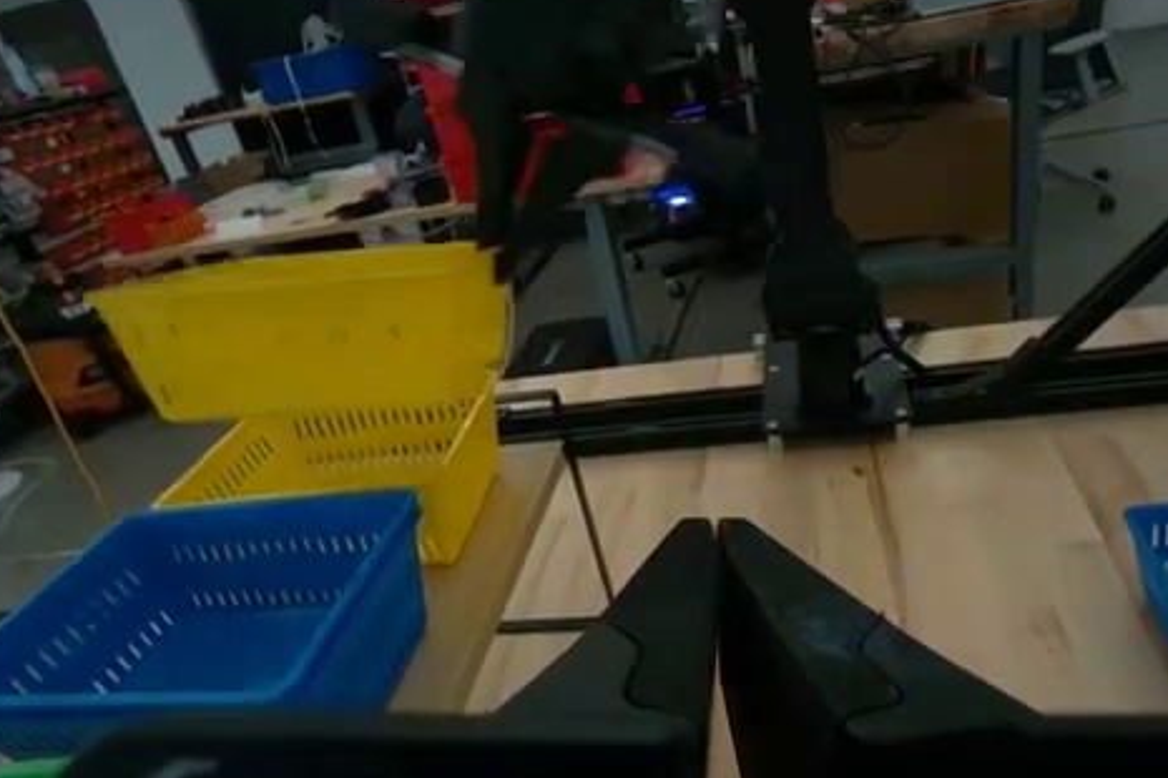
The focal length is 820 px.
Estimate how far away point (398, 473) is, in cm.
48.3
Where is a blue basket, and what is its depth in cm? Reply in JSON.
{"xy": [239, 603], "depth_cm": 36.7}
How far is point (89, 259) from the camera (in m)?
3.817
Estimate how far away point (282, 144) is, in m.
4.343
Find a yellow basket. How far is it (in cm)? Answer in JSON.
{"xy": [290, 335], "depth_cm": 35.6}
